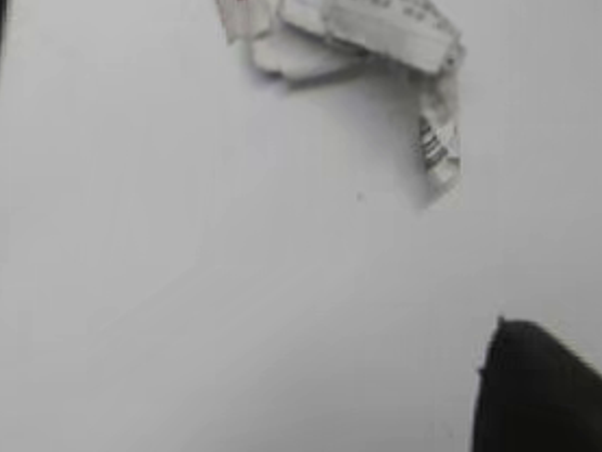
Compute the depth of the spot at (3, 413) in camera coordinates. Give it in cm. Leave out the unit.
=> 27.1
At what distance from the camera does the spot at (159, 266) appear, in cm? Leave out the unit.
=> 27.6
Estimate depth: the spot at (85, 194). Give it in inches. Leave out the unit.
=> 10.8
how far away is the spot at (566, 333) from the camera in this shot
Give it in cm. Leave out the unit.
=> 28.8
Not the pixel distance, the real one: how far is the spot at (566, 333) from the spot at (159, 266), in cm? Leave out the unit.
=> 10.9
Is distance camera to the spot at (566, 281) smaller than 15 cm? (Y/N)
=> N
